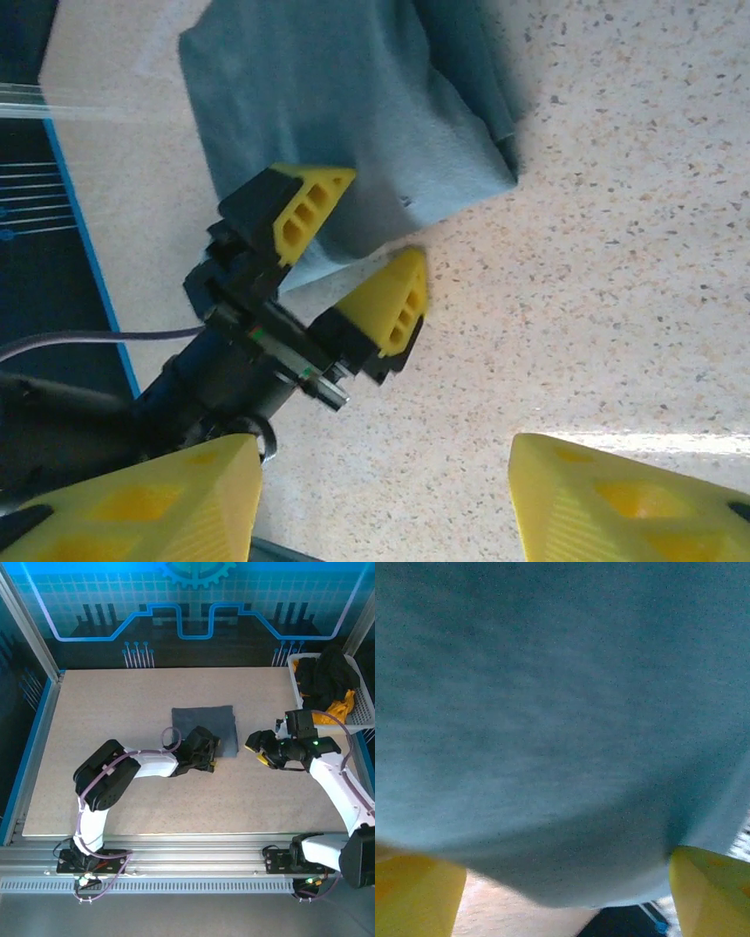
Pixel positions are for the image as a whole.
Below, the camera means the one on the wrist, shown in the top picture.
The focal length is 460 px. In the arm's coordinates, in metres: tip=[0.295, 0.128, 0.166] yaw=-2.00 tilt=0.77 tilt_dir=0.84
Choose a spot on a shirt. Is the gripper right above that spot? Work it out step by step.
Shirt: at (351, 106)
Spot straight below the gripper: (618, 297)
Error right in the picture ≈ -0.118 m
Error up in the picture ≈ 0.086 m
Picture right, in the arm's axes = (cos(yaw), sin(yaw)) = (cos(-2.00), sin(-2.00)) = (-0.416, -0.909)
Picture up, in the arm's axes = (-sin(yaw), cos(yaw)) = (0.909, -0.416)
Move = error right * picture right + error up * picture up = -0.118 * (-0.416, -0.909) + 0.086 * (0.909, -0.416) = (0.127, 0.071) m
New position = tip + move = (0.295, 0.128) + (0.127, 0.071) = (0.422, 0.199) m
Distance to move = sqrt(0.127^2 + 0.071^2) = 0.145 m
Lined up (within 0.02 m)? 0.145 >= 0.02, so no
